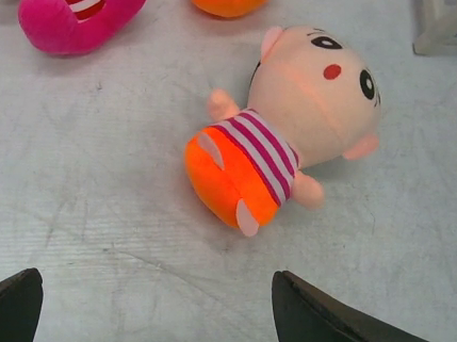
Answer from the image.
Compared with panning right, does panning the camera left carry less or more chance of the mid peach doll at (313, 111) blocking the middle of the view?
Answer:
Less
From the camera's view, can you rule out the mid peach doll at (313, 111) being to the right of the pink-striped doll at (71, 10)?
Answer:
No
